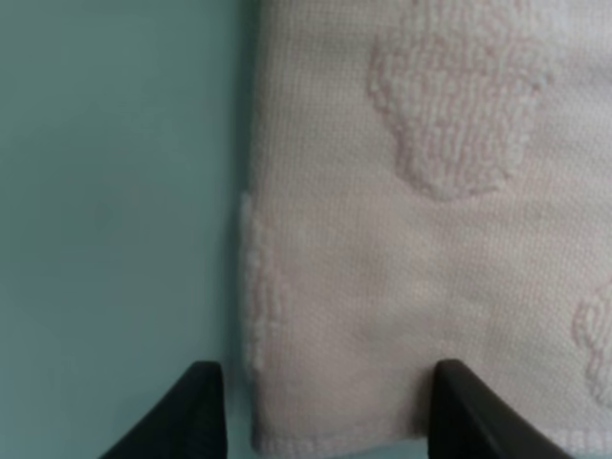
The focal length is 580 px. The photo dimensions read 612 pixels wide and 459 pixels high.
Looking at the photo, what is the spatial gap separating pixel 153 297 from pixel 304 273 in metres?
0.033

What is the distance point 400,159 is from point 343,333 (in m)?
0.035

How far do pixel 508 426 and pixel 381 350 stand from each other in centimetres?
3.0

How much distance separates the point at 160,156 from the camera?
11.1cm

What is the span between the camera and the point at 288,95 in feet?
0.343

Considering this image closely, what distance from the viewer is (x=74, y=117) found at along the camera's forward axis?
0.109 meters

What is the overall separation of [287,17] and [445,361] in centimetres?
7.1

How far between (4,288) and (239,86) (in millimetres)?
63

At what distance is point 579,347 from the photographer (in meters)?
0.123

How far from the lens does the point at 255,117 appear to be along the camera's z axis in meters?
0.108

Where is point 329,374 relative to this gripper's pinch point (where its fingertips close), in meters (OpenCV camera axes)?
(0.002, -0.002, -0.007)

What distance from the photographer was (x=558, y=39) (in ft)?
0.340

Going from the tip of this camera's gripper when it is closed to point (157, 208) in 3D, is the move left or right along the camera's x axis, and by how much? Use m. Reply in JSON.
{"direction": "left", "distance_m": 0.032}

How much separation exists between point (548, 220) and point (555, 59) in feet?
0.099

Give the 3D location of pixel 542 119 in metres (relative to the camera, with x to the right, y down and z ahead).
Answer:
(0.044, -0.021, 0.109)

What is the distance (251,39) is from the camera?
10.7 centimetres

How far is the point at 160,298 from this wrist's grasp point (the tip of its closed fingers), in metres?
0.037

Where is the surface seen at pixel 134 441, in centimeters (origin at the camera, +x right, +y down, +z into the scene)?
(-2.6, 3.1, 8.7)

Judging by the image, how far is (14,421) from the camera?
0.130 m

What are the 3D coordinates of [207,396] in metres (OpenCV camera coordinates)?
(-0.018, 0.029, 0.102)

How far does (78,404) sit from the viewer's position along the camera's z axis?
0.128 m
